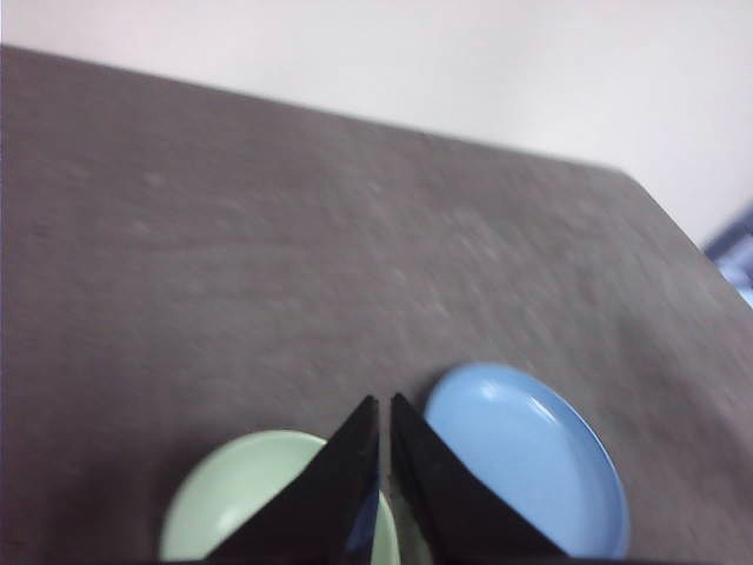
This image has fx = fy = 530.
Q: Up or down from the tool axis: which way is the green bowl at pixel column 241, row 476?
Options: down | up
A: down
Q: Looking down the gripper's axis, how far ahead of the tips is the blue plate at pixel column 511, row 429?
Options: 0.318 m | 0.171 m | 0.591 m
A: 0.318 m
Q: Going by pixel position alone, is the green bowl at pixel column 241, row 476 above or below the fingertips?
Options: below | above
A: below
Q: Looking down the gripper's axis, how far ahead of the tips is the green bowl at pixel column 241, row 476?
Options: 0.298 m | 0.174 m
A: 0.174 m
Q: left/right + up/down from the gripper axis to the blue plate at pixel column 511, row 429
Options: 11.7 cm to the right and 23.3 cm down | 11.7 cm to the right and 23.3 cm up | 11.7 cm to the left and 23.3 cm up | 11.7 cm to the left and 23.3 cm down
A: 11.7 cm to the right and 23.3 cm down
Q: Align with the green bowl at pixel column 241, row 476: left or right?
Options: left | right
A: left
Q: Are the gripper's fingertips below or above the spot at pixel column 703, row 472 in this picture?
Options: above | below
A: above
